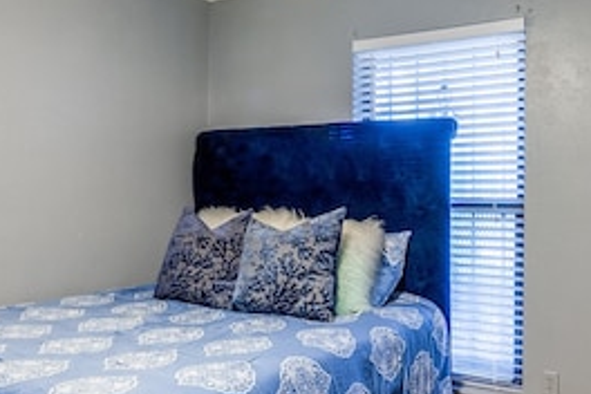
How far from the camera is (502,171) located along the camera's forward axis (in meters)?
3.37

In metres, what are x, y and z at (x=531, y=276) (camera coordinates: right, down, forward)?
(1.11, 0.38, 3.26)

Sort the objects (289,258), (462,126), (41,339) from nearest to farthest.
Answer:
(41,339), (289,258), (462,126)

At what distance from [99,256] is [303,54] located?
1642mm

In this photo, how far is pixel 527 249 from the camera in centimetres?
328

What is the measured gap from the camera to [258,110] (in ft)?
13.4

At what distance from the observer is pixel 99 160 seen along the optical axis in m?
3.53

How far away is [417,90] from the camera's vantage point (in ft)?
11.8

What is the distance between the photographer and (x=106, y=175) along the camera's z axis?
11.7 ft

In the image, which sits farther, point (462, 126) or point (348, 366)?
point (462, 126)

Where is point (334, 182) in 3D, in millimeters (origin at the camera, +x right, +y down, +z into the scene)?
(200, -76, 3619)

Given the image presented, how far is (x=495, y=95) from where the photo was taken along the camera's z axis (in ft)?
11.1

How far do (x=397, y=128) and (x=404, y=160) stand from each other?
0.55ft

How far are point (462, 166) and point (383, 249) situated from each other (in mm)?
640

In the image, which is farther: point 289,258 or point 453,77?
point 453,77

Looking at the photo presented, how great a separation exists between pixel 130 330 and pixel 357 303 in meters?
1.02

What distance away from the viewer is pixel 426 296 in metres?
3.33

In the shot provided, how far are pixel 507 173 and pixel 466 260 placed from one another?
0.47 metres

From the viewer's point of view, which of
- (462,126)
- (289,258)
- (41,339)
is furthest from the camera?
(462,126)

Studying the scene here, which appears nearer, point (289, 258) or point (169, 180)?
point (289, 258)

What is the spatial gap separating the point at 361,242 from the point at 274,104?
50.2 inches

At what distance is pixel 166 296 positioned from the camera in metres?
3.18

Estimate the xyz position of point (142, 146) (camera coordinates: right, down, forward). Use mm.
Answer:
(-895, -290, 3805)
